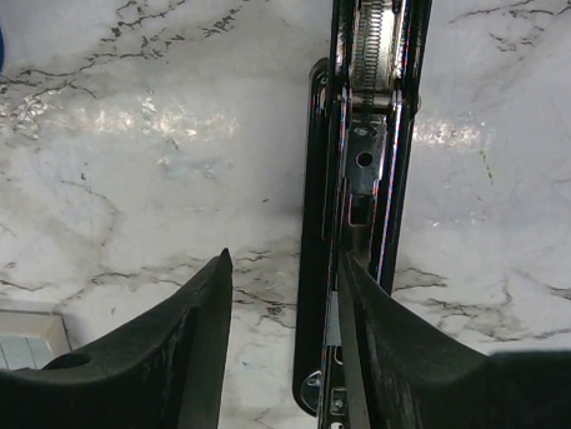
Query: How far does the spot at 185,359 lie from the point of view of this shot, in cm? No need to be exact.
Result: 9
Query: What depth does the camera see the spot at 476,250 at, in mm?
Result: 177
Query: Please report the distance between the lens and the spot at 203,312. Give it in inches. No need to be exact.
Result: 4
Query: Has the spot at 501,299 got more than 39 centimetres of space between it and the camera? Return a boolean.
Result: False
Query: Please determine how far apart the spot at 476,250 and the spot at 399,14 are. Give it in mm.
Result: 96
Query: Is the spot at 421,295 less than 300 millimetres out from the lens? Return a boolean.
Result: True
